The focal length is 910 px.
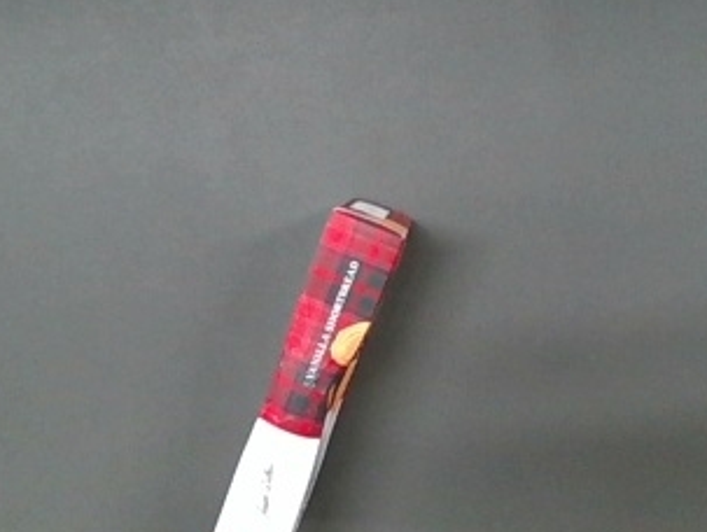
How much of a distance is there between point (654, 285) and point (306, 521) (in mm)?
273

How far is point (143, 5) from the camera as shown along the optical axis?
0.55m

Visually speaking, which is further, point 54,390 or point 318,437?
point 54,390

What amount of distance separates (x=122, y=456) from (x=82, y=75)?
0.24 metres

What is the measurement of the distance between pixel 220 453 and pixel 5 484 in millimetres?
143

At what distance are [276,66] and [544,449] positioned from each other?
29.1cm

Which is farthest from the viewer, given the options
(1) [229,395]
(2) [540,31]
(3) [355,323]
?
(1) [229,395]

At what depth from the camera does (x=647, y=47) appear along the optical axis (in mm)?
533

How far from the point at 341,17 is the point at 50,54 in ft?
0.59

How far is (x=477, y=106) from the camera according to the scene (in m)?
0.55

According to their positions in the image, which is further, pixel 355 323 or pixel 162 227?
pixel 162 227

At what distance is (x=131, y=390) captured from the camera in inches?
22.99

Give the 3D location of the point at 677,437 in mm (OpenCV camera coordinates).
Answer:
(204, 108, 561)

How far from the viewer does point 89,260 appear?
57.4 cm

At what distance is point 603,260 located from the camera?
55.0 centimetres

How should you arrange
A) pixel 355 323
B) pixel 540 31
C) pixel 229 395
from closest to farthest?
pixel 355 323, pixel 540 31, pixel 229 395

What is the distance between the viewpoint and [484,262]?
55.6 cm

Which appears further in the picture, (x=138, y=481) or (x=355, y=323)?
(x=138, y=481)

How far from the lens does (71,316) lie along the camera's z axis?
0.58 metres

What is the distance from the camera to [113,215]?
57.0cm

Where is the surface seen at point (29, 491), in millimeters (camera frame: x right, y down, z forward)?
(-210, 147, 597)

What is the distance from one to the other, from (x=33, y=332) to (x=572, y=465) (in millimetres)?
352

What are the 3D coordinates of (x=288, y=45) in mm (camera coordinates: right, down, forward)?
(-39, -134, 550)
